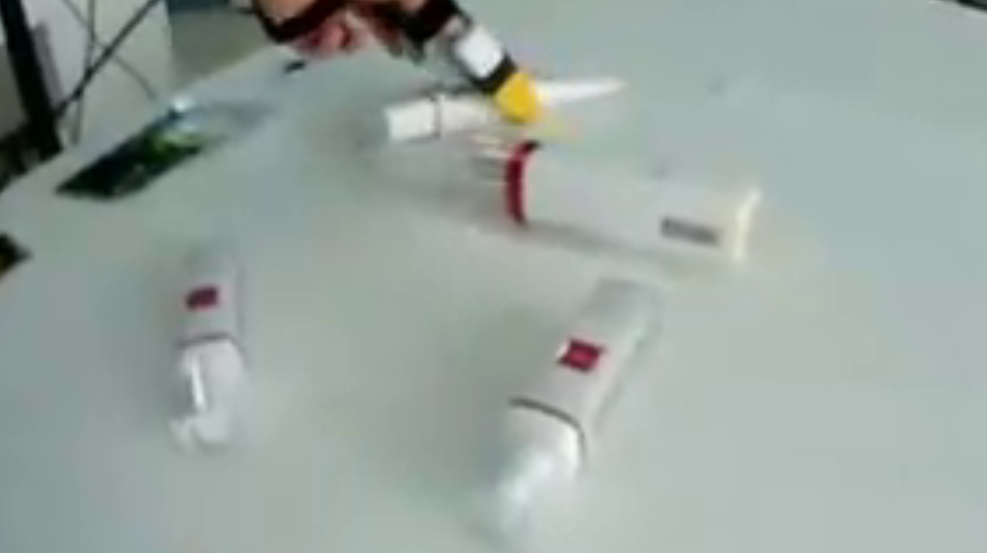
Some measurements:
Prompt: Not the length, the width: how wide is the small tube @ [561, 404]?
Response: 2.9 centimetres

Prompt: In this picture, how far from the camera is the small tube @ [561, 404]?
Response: 24.9 centimetres

